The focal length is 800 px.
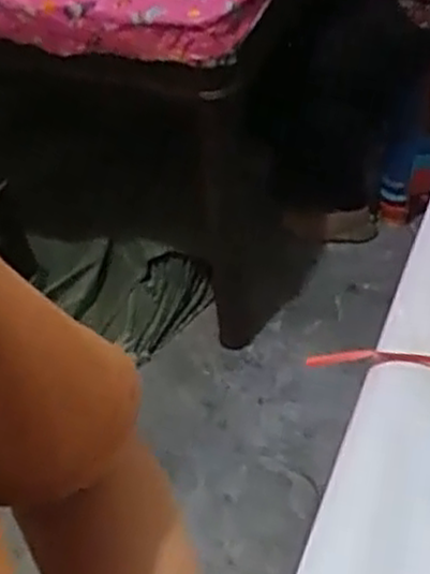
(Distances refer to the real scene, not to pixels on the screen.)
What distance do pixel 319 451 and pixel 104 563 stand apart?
4.367ft

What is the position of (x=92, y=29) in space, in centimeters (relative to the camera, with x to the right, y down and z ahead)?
(-20.6, -43.2, 131.4)

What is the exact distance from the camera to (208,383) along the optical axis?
5.806 feet

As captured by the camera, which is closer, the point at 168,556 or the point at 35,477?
the point at 35,477

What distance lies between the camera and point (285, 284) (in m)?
2.013

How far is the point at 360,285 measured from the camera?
6.329ft

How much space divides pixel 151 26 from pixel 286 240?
2.725ft

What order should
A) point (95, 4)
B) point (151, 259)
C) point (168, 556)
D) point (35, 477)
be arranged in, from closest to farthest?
point (35, 477)
point (168, 556)
point (95, 4)
point (151, 259)

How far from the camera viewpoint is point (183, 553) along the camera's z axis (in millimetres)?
388

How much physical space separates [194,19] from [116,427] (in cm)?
103.8

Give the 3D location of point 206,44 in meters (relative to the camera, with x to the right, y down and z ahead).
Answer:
(-0.014, -0.388, 1.254)

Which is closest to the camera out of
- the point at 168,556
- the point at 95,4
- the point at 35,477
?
the point at 35,477

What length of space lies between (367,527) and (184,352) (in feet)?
4.333

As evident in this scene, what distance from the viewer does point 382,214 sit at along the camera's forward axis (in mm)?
2105

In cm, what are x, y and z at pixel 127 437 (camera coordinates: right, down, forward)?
(-3.7, 6.3, 35.4)

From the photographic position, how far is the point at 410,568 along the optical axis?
0.527 m

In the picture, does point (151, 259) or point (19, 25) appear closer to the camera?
point (19, 25)

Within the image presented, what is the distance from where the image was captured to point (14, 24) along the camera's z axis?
1400 millimetres

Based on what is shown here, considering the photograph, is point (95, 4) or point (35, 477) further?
point (95, 4)

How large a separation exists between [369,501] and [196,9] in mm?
956

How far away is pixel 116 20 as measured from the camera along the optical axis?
1.282 metres

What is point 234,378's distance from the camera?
1784 mm

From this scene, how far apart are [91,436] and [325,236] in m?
1.742
